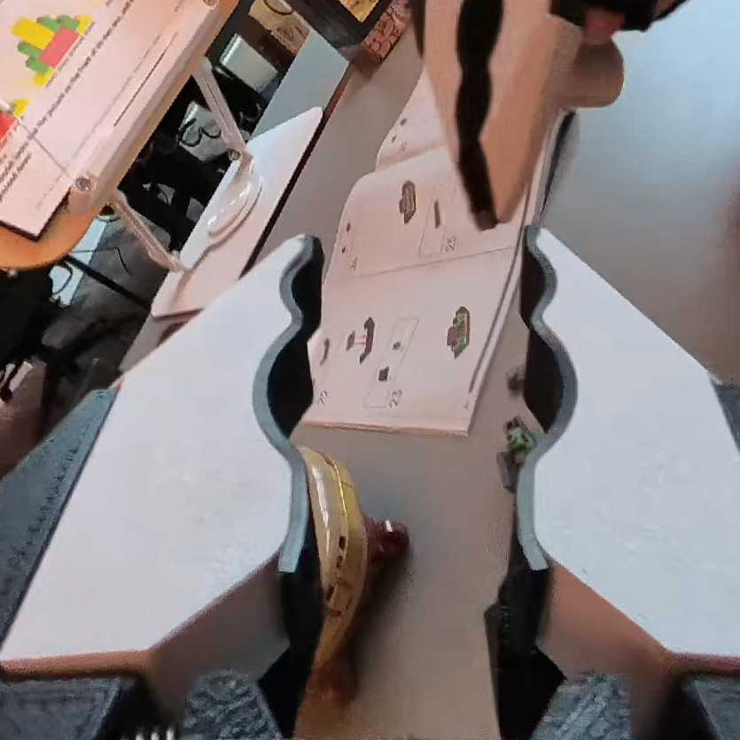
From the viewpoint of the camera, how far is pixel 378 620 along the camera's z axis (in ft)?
1.00

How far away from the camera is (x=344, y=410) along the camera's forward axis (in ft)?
1.29

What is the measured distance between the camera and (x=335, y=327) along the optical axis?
0.45 m

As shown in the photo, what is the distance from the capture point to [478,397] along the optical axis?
32.3 cm

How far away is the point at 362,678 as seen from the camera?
0.974 feet

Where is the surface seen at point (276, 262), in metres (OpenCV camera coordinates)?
(-0.016, -0.019, 0.122)

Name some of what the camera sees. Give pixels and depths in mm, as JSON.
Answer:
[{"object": "tan round lego pot", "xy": [344, 549], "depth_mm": 271}, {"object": "open instruction booklet", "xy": [422, 328], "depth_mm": 380}, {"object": "wooden stand", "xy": [40, 243], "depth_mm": 515}]

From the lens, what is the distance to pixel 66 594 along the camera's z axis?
73mm

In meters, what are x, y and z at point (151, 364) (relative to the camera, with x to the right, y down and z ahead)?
(-0.030, -0.001, 0.101)

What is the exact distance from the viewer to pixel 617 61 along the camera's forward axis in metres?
0.24

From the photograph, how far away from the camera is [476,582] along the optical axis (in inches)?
10.92
